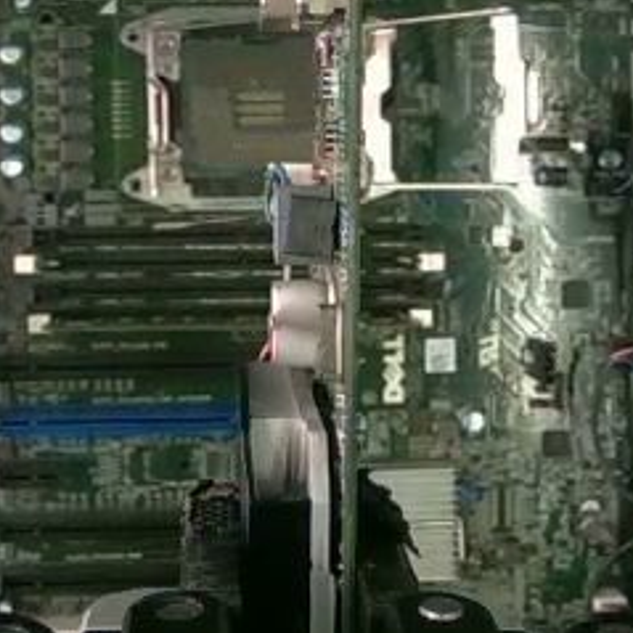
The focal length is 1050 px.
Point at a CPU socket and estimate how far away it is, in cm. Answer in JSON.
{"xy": [234, 86], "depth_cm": 39.0}
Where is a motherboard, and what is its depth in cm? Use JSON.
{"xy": [51, 104], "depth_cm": 38.9}
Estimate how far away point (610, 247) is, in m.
0.402
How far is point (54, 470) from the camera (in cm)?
39.4
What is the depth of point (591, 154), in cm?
39.9
